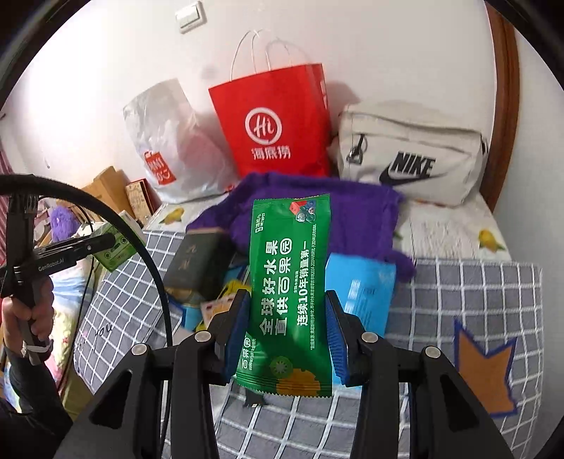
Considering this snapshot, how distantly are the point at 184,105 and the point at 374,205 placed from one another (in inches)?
18.64

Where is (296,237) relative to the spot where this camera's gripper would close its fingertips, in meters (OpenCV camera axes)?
(0.005, -0.039, 0.001)

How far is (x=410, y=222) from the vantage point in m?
0.358

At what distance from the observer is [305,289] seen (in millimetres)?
115

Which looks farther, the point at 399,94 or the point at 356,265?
the point at 399,94

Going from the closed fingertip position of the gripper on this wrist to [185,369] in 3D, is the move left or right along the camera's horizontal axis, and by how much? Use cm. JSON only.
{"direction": "left", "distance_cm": 3.4}

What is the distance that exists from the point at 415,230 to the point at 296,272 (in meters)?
0.321

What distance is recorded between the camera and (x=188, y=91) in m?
0.486

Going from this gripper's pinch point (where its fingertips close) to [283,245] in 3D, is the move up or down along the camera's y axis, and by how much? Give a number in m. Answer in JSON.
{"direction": "up", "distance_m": 0.034}

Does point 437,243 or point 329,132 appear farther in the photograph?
point 329,132

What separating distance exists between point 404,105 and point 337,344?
497mm

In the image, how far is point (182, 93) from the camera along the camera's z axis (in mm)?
379

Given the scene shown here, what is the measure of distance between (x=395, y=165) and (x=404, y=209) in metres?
0.089

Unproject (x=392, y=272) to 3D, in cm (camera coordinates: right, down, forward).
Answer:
(12.7, 3.8, 23.5)

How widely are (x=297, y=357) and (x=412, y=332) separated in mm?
208

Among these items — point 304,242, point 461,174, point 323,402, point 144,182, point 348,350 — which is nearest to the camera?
point 348,350

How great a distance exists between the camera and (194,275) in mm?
286

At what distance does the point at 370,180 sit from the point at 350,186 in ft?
0.146

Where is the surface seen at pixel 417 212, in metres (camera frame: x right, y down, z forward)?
(0.262, -0.057, 0.373)

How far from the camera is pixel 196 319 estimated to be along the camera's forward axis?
0.306 metres

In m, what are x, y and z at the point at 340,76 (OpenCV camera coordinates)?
(0.129, -0.387, 0.395)

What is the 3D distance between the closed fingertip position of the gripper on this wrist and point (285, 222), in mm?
48

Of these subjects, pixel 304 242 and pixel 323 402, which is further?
pixel 323 402

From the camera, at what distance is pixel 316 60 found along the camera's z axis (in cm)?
37.7

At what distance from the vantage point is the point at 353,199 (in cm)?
41.8

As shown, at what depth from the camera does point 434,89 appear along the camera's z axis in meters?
0.336

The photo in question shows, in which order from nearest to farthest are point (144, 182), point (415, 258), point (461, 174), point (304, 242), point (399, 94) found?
point (304, 242) → point (415, 258) → point (461, 174) → point (399, 94) → point (144, 182)
